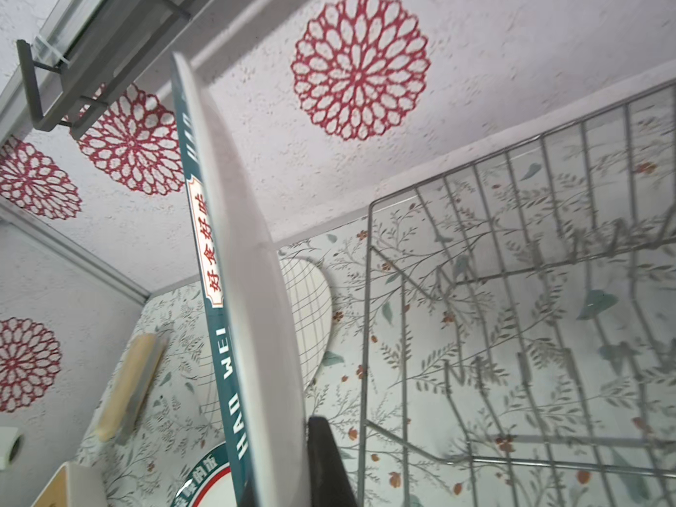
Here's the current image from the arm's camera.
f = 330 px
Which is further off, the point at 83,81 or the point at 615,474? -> point at 83,81
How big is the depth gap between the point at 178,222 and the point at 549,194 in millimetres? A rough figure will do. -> 240
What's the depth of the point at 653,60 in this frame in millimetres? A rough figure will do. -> 406
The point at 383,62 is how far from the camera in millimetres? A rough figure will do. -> 414
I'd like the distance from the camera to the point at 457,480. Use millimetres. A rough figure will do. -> 293
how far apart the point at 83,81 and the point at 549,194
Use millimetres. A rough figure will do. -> 508
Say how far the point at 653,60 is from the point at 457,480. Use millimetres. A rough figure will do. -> 465
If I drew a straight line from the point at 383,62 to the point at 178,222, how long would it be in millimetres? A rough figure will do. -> 472
